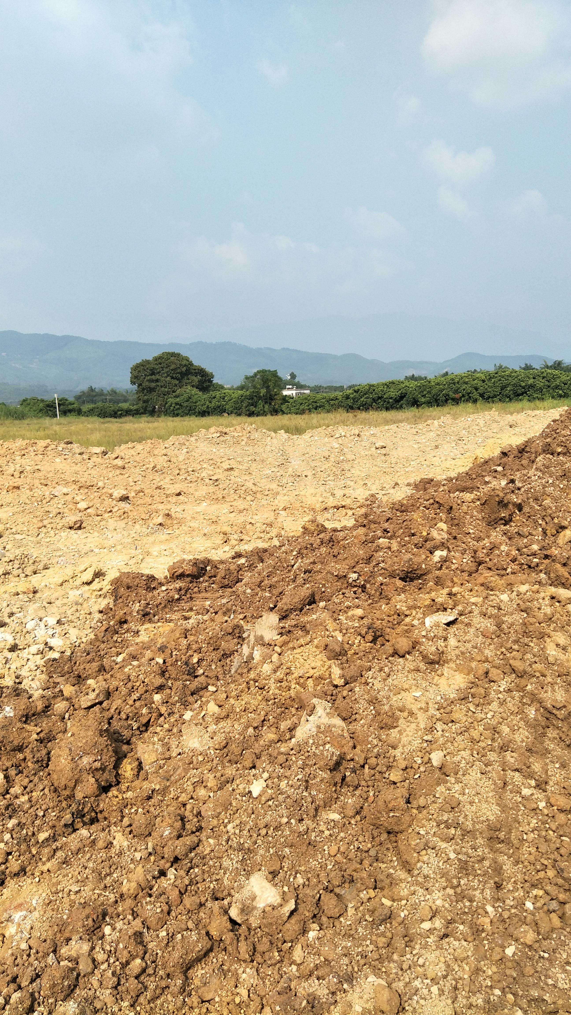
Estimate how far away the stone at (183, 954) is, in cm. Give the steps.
Edge pixels: (161, 967), (204, 930)
Real size ≈ 24.9 cm
Size in pixels = sqrt((204 - 161)^2 + (967 - 930)^2) = 57 px
Focal length ≈ 550 px
Distance from the camera = focal length * real size / size in pixels = 550 * 24.9 / 57 = 240.3 cm
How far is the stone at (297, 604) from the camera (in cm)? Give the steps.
Edge pixels: (275, 612), (312, 589)
Real size ≈ 36.8 cm
Size in pixels = sqrt((312 - 275)^2 + (612 - 589)^2) = 44 px
Distance from the camera = focal length * real size / size in pixels = 550 * 36.8 / 44 = 460.0 cm
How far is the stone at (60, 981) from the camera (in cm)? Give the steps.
Edge pixels: (58, 963), (58, 1000)
Real size ≈ 15.7 cm
Size in pixels = 1000 - 963 = 37 px
Distance from the camera = focal length * real size / size in pixels = 550 * 15.7 / 37 = 233.4 cm
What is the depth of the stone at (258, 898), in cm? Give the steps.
Edge pixels: (229, 916), (272, 885)
Real size ≈ 25.5 cm
Size in pixels = sqrt((272 - 229)^2 + (916 - 885)^2) = 53 px
Distance from the camera = focal length * real size / size in pixels = 550 * 25.5 / 53 = 264.6 cm
